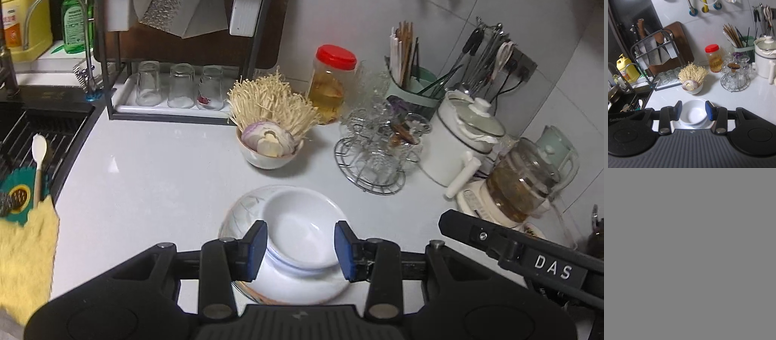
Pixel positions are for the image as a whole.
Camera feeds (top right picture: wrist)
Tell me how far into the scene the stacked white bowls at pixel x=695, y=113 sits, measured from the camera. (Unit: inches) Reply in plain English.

The distance from the camera to the stacked white bowls at pixel x=695, y=113 is 16 inches.

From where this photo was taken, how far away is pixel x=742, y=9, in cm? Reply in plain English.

Measured from the camera, pixel x=742, y=9 is 41 centimeters away.

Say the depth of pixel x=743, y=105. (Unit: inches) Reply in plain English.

From the lens, pixel x=743, y=105 is about 15 inches away.

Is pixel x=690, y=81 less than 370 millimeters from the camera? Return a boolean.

False

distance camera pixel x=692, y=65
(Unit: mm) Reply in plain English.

Pixel x=692, y=65 sits 552 millimeters from the camera.

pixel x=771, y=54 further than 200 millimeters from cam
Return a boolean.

True

